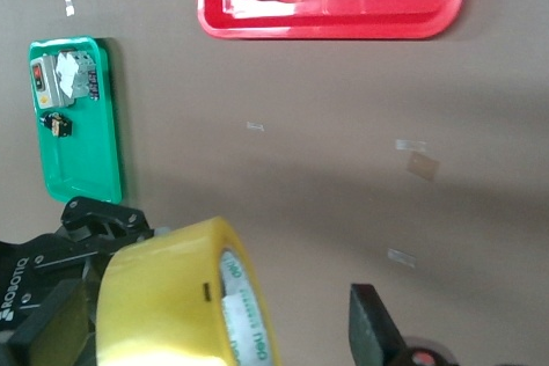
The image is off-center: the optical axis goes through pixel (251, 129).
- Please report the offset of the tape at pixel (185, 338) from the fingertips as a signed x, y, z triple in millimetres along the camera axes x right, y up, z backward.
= (-12, -11, 13)
